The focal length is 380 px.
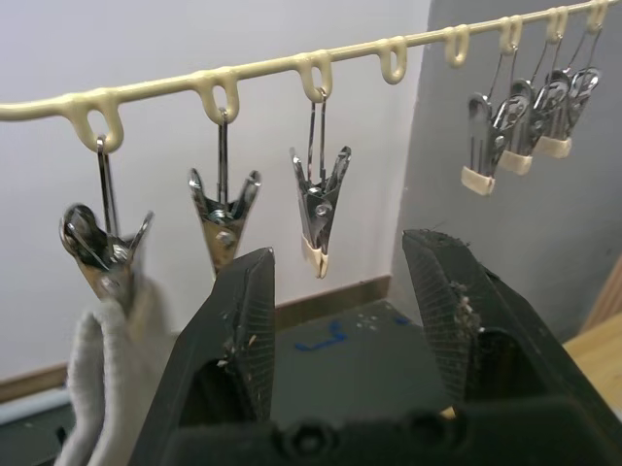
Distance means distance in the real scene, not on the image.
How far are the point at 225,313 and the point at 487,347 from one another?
0.047 meters

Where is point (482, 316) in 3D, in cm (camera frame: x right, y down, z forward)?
(3.0, 1.5, 6.7)

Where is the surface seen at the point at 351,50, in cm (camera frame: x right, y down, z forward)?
(1.8, -8.5, 17.9)

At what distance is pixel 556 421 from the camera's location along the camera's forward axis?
0.170ft

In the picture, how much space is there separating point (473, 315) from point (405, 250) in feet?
0.127

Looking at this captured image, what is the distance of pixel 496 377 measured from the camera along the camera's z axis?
68 mm

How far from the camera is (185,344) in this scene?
7.0 centimetres

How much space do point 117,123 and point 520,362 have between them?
16.3 centimetres

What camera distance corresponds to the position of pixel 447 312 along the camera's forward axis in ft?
0.242

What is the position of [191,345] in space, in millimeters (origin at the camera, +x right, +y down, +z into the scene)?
(-21, 20, 69)

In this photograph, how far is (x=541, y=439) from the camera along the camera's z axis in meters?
0.050

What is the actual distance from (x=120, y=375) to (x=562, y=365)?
129 mm

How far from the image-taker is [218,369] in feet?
0.215

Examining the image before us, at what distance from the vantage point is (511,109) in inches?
9.49

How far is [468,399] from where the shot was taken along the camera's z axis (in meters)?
0.069

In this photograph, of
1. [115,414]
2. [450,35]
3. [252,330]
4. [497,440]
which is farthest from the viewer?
[450,35]

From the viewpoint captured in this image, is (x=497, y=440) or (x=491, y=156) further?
(x=491, y=156)

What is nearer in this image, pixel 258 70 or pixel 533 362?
pixel 533 362

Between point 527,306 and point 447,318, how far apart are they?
1.4 centimetres

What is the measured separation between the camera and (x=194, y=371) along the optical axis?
0.210ft

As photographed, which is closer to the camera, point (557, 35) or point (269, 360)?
point (269, 360)

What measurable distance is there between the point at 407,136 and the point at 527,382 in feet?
3.088

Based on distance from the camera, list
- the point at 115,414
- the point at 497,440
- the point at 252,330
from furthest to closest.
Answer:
the point at 115,414, the point at 252,330, the point at 497,440
